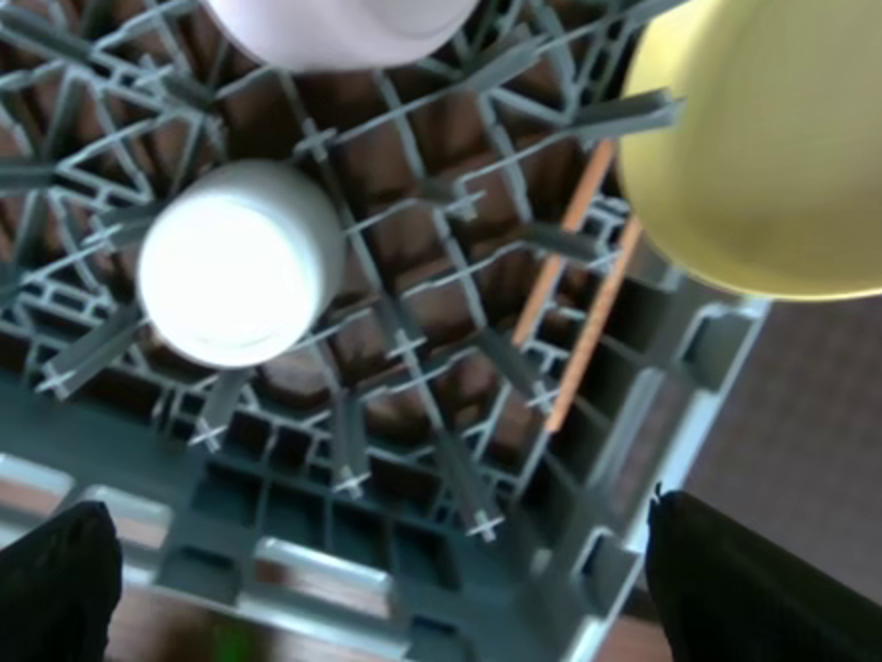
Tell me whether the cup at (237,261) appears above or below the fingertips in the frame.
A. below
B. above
B

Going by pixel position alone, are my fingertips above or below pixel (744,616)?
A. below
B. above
B

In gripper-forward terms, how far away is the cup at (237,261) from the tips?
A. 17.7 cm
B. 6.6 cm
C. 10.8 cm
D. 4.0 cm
C

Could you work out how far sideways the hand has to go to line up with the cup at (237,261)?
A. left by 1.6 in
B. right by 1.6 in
A

